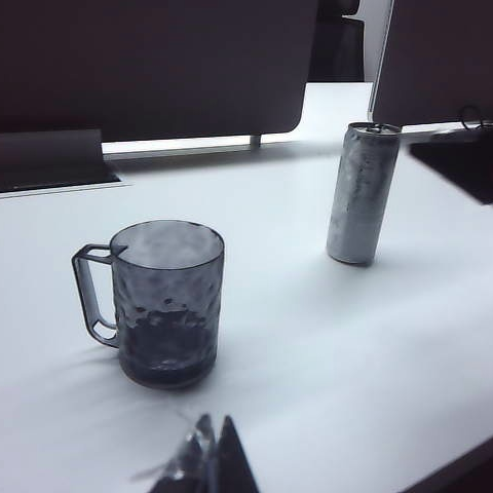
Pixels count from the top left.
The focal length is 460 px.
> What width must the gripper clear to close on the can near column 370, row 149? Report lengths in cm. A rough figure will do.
5
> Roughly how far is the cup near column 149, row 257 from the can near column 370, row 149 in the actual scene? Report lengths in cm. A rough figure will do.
24
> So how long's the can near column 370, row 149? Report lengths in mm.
149
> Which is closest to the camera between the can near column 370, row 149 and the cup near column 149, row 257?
cup
